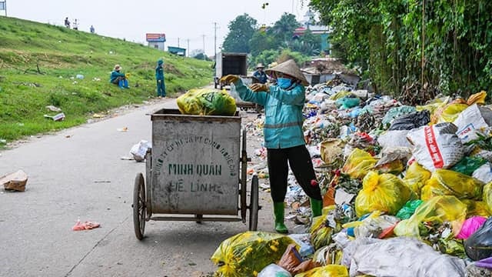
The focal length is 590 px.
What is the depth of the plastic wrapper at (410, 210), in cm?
459.8
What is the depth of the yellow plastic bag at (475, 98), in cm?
700.8
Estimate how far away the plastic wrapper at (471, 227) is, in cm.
368.4
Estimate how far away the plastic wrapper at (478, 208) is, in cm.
441.8
